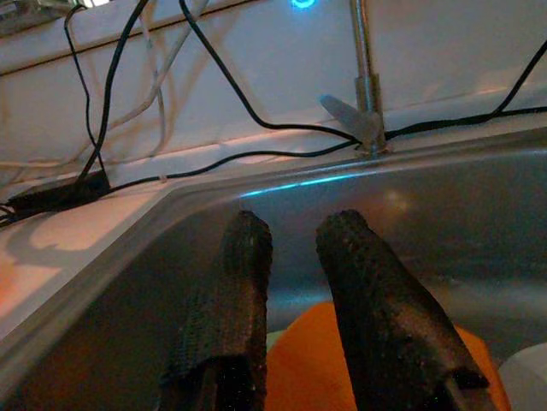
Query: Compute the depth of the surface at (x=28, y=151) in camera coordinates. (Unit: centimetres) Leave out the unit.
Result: 54
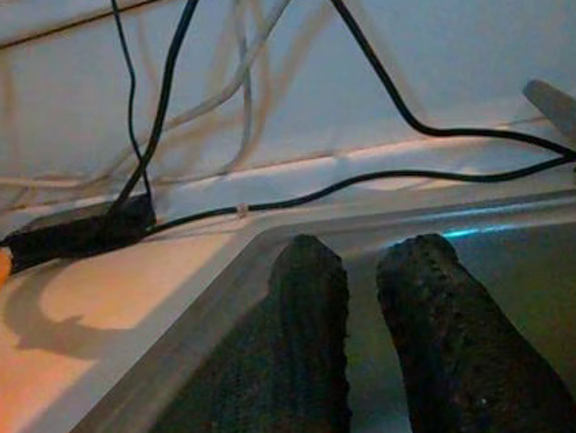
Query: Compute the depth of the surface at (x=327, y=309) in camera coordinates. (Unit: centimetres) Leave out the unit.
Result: 8
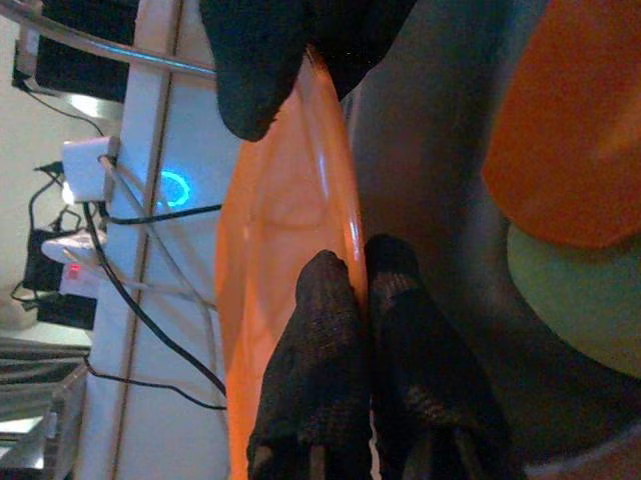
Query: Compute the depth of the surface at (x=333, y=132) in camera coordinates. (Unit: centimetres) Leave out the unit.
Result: 10
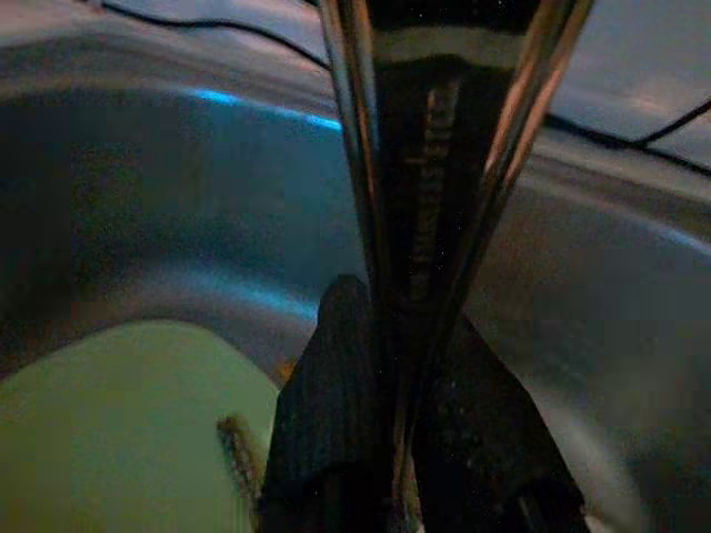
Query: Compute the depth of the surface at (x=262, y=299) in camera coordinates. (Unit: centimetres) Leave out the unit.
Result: 35
